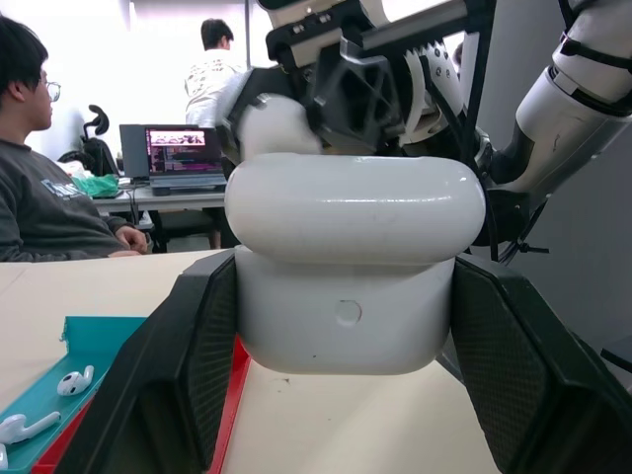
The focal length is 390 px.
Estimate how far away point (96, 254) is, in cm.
93.8
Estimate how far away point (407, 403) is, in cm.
32.7
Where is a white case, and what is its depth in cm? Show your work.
Location: (346, 311)
Endpoints: (236, 262), (452, 266)
Apparent size = sqrt((452 - 236)^2 + (266 - 262)^2) = 216 px
True size: about 4.9 cm
Distance from the camera = focal length * true size / apparent size = 390 * 4.9 / 216 = 8.8 cm
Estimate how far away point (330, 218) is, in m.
0.076
